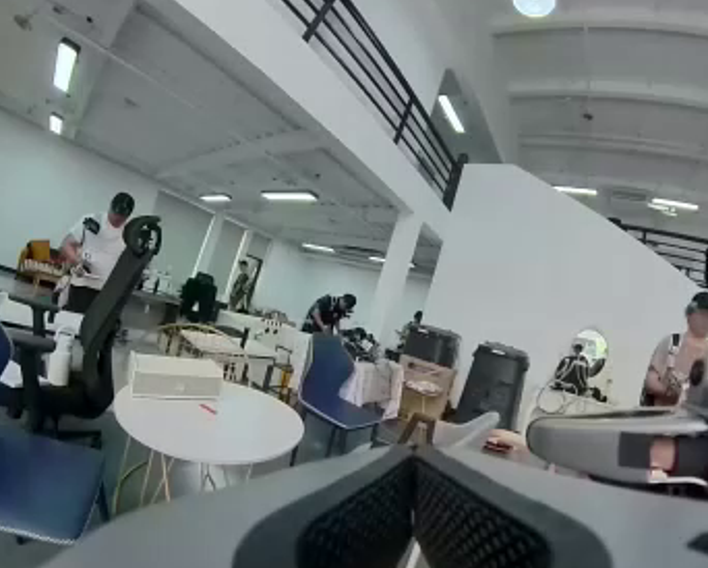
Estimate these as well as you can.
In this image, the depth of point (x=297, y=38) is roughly 7 ft.
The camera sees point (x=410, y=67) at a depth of 12 ft.
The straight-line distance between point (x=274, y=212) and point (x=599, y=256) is 18 ft.
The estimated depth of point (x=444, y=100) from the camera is 17 ft.
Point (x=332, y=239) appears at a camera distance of 20 ft.
